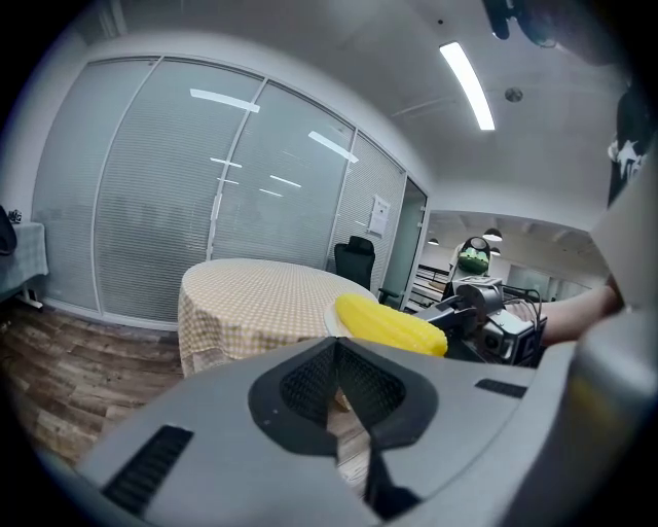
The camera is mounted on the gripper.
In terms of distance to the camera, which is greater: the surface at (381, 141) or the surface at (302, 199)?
surface at (381, 141)
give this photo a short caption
gripper's view of an office room
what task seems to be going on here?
it looks like a yellow corn-shaped object is being handled with robot grippers near a table.
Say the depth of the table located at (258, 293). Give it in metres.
0.54
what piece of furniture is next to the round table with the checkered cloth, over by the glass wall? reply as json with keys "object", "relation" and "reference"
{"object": "black office chair", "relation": "next to", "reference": "round table with checkered cloth"}
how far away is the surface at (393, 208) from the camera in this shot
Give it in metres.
1.94
